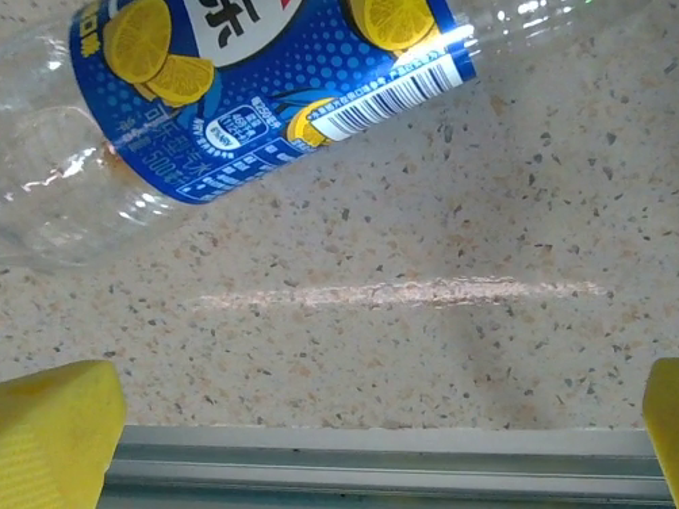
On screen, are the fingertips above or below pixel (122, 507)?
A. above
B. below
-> A
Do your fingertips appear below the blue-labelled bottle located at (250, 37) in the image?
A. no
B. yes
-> B
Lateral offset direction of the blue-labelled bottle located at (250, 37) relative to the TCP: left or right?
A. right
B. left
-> B
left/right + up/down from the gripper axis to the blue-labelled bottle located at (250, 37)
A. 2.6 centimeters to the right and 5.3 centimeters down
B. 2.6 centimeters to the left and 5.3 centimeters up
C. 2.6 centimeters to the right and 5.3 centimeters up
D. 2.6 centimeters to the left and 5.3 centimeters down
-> B
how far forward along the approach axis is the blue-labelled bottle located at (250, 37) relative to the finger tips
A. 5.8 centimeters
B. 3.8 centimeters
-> B
